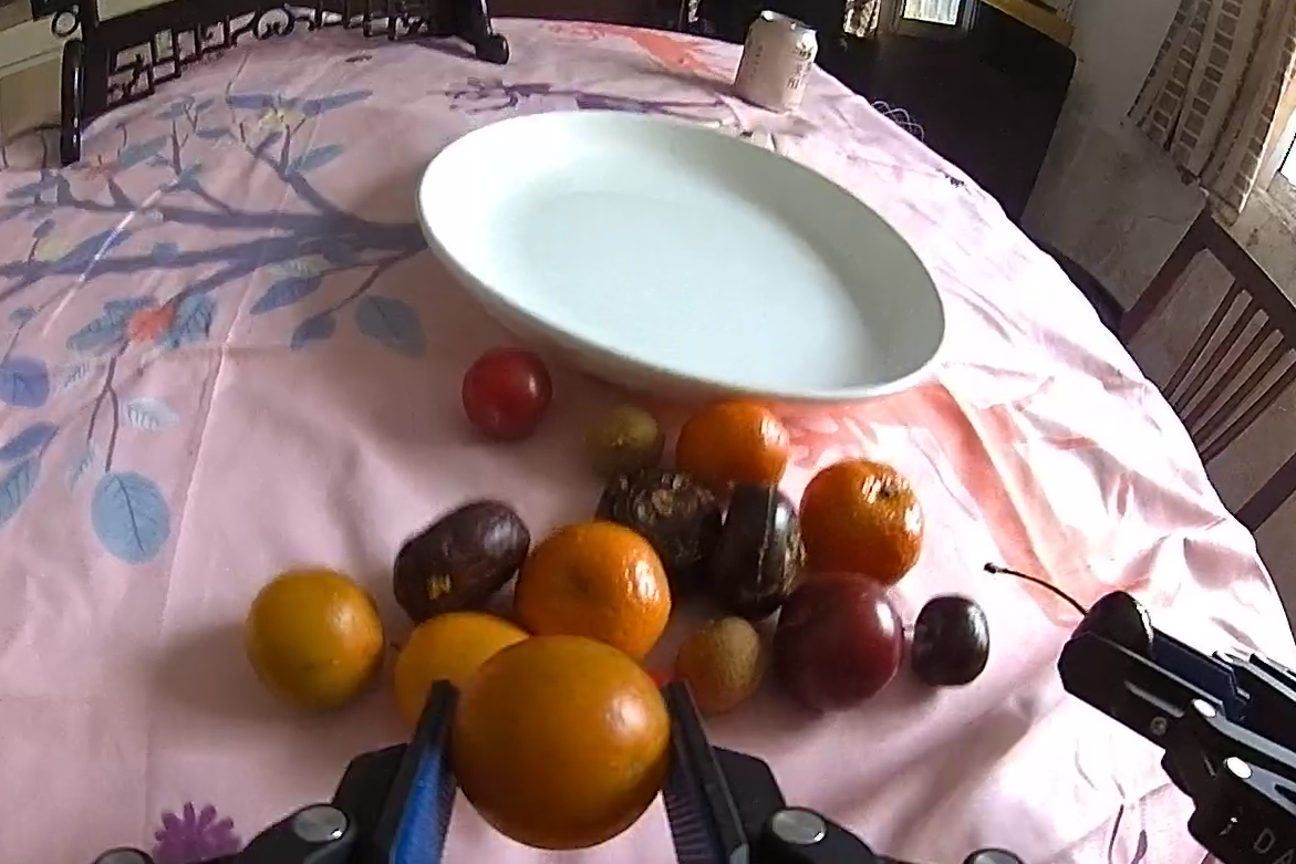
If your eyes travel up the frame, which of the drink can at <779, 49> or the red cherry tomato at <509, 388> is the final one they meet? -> the drink can
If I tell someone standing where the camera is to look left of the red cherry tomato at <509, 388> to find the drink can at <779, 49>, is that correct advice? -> no
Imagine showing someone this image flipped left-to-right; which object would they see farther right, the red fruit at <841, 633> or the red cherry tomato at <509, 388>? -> the red cherry tomato
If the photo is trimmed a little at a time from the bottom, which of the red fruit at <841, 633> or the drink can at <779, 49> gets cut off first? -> the red fruit
